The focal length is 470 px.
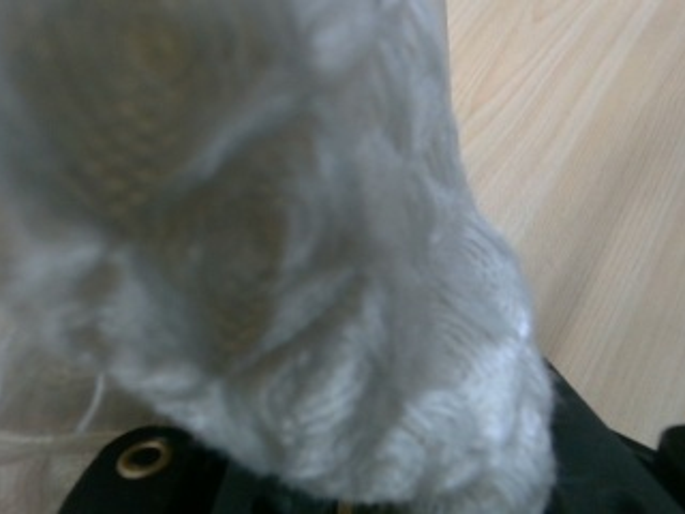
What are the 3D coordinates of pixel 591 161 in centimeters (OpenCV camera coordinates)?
(12.7, -4.8, 23.5)

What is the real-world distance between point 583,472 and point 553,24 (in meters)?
0.315

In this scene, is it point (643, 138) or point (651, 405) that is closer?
point (651, 405)

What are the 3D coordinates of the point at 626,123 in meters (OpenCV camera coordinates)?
(0.149, -0.070, 0.242)

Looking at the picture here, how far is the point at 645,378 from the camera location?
17.8 centimetres

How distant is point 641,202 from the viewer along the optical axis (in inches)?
8.53

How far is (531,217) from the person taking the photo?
0.745 ft

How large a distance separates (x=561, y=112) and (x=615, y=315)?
0.123 meters

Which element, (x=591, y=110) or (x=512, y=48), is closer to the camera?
(x=591, y=110)

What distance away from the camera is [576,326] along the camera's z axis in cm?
19.5

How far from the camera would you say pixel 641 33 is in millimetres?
274

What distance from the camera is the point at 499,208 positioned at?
9.23 inches

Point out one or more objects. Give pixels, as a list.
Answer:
- grey-white cloth [242, 247]

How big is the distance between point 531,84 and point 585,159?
65 millimetres

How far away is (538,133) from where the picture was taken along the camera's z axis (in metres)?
0.254

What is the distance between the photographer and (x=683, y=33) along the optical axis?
0.264 metres
